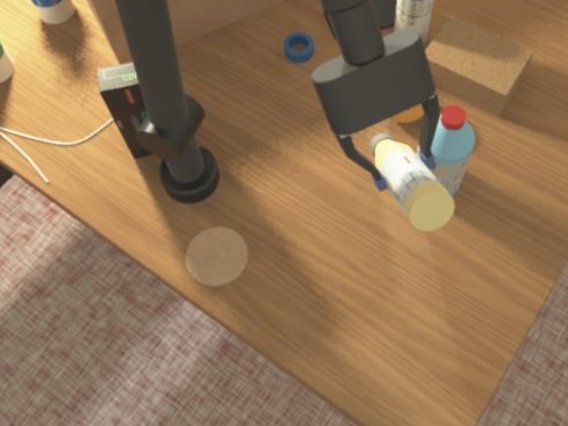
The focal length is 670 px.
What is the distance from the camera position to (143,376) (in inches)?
58.21

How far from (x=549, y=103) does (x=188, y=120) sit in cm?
55.4

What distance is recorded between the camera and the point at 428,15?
3.190ft

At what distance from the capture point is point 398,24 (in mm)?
999

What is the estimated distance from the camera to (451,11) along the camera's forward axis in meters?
1.09

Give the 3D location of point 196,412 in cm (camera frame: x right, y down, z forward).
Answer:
(-18.1, 41.7, 143.8)

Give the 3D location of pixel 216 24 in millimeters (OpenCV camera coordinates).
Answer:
(-111, -312, 1091)

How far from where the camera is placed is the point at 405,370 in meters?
0.84

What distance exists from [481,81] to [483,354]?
38.8 centimetres

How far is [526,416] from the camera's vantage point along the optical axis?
1.39m

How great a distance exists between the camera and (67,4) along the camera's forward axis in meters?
1.11

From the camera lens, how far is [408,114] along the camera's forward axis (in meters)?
0.95

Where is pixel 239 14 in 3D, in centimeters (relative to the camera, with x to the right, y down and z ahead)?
(-7.4, -33.2, 109.7)

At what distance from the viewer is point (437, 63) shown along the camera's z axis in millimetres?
973
